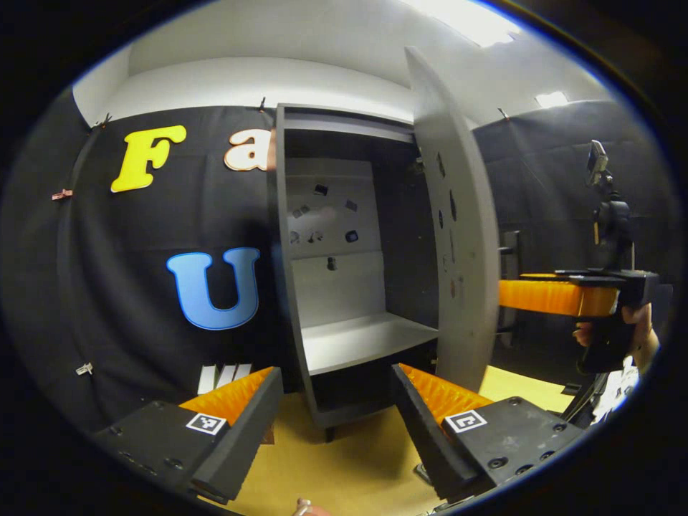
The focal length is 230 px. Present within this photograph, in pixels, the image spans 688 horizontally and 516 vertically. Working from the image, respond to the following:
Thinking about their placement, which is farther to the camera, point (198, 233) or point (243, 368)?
point (198, 233)

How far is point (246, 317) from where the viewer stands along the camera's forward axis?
2.500 ft

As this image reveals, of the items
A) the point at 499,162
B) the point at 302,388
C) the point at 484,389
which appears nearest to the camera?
the point at 302,388

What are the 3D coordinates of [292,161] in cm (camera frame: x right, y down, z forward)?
(-16.8, -36.2, 68.2)

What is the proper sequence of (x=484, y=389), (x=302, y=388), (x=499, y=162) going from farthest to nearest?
1. (x=499, y=162)
2. (x=484, y=389)
3. (x=302, y=388)

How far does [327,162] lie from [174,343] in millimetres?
929

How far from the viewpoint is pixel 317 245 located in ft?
2.374

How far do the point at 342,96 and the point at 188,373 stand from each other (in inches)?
74.59

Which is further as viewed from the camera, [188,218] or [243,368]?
[188,218]

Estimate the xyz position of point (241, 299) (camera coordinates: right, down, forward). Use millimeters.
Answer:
(-368, 169, 759)

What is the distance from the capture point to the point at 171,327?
0.616 metres

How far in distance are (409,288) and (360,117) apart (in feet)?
1.852

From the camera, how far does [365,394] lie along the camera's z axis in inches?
20.38

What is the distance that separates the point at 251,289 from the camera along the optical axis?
77.8 cm

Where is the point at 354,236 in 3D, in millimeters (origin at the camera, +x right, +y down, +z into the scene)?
(36, -81, 772)

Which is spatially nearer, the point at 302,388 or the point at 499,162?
the point at 302,388

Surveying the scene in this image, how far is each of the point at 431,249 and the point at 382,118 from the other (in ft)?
1.330

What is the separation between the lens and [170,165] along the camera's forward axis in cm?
62.6

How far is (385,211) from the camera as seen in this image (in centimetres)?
75.8

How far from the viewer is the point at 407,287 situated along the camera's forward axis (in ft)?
2.273

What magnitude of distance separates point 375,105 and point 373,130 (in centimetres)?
115.6

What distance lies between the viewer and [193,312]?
26.20 inches

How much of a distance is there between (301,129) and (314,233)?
37.8 centimetres
